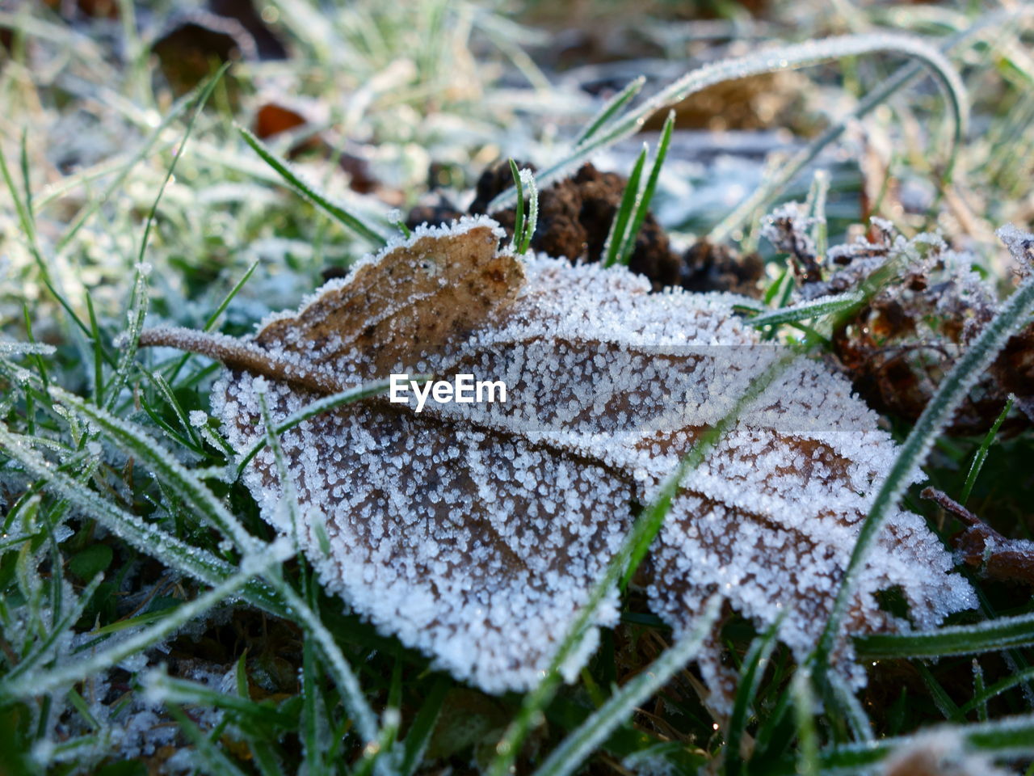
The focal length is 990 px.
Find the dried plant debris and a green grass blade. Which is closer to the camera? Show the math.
Dried plant debris: pixel (565, 459), depth ~ 8.0 cm
Green grass blade: pixel (765, 66), depth ~ 10.9 cm
Comparison: 8.0 < 10.9
Closer: dried plant debris
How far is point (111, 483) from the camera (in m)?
0.088
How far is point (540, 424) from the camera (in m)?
0.081
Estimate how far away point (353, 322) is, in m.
0.084
